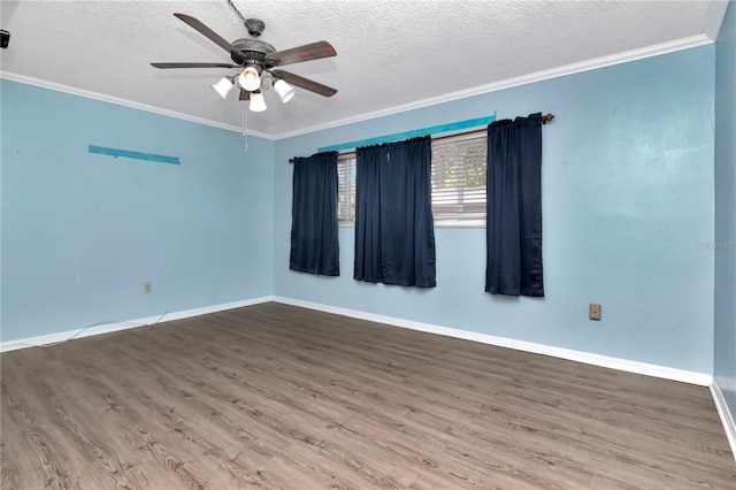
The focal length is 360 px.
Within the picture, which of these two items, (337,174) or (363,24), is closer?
(363,24)

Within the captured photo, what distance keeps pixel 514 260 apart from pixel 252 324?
112 inches

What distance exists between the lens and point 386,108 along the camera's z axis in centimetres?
412

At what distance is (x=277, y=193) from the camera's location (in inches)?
210

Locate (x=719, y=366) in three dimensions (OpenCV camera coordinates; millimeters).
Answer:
(2253, 778, 2326)

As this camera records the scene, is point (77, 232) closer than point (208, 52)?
No

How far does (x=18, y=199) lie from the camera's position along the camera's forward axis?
10.6 feet

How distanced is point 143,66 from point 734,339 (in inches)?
174

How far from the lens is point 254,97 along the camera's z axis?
251cm

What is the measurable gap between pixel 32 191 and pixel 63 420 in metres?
2.36

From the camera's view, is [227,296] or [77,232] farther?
[227,296]

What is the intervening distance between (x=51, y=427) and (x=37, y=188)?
243 cm

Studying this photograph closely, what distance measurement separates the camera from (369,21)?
2.36m

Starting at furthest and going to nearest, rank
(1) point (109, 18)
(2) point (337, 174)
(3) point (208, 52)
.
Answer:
1. (2) point (337, 174)
2. (3) point (208, 52)
3. (1) point (109, 18)

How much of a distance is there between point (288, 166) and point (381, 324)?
2.64 metres

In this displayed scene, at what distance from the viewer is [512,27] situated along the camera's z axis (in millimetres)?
2439

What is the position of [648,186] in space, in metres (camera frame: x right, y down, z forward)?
(2.10, -0.44, 2.72)

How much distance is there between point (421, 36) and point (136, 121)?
3.25 m

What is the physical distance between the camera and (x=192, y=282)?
14.7 ft

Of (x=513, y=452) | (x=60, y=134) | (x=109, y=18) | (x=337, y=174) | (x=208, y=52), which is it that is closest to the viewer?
(x=513, y=452)

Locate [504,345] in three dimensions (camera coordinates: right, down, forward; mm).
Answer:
(1265, 934, 3367)

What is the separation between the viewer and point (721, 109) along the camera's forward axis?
2307 mm

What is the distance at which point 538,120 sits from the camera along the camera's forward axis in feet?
10.2
